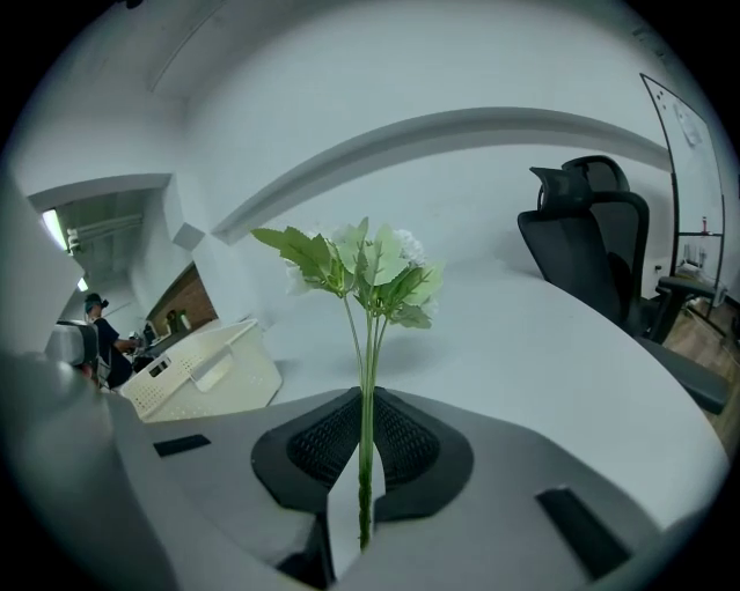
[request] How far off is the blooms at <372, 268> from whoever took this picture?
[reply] Approx. 13.3 cm
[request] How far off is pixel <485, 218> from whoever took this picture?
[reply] Approx. 79.5 cm
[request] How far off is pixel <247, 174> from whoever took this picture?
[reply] Approx. 84.3 cm
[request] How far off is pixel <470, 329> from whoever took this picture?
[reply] Approx. 32.1 cm
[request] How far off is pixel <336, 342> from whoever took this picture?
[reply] Approx. 42.0 cm
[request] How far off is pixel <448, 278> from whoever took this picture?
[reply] Approx. 62.8 cm
